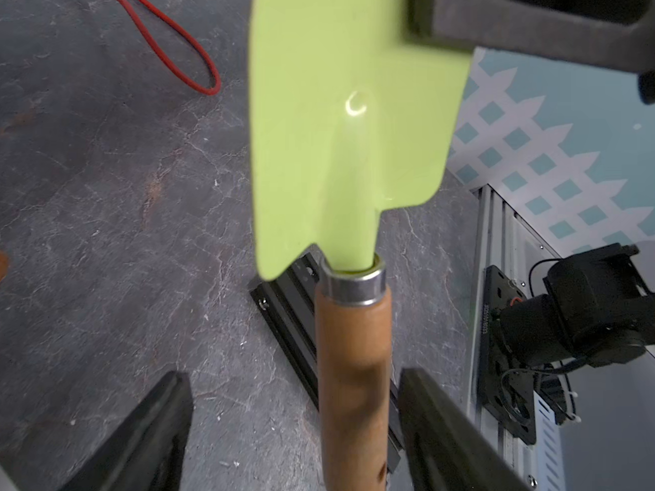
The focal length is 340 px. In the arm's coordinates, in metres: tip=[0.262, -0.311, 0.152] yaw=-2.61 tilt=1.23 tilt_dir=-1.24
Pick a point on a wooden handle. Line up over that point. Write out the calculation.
Wooden handle: pixel (353, 378)
Where the gripper would land: (170, 447)
Offset right in the picture ≈ 0.011 m
Offset up in the picture ≈ 0.001 m
Picture right, in the arm's axes = (cos(yaw), sin(yaw)) = (cos(-2.61), sin(-2.61)) = (-0.862, -0.507)
Picture up, in the arm's axes = (-sin(yaw), cos(yaw)) = (0.507, -0.862)
Move = offset right * picture right + offset up * picture up = 0.011 * (-0.862, -0.507) + 0.001 * (0.507, -0.862) = (-0.009, -0.006) m
Goal = tip + move = (0.262, -0.311) + (-0.009, -0.006) = (0.253, -0.317) m
Length of the move = sqrt((-0.009)^2 + (-0.006)^2) = 0.011 m
Lined up already (within 0.02 m)? 0.011 < 0.02, so yes
